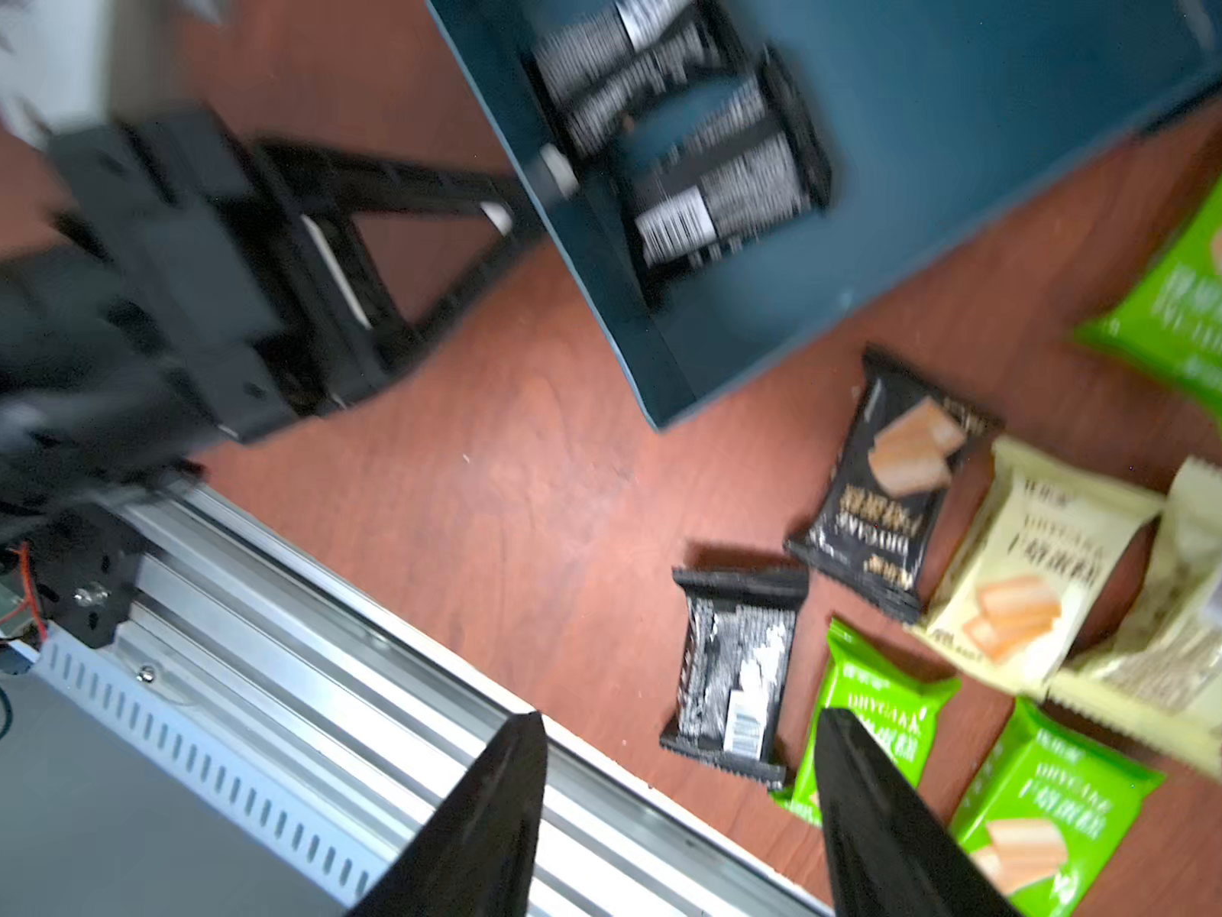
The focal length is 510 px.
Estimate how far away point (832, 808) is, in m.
0.088
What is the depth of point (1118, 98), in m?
0.166
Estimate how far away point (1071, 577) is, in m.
0.173
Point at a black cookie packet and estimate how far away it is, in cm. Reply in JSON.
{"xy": [918, 431], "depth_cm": 18.1}
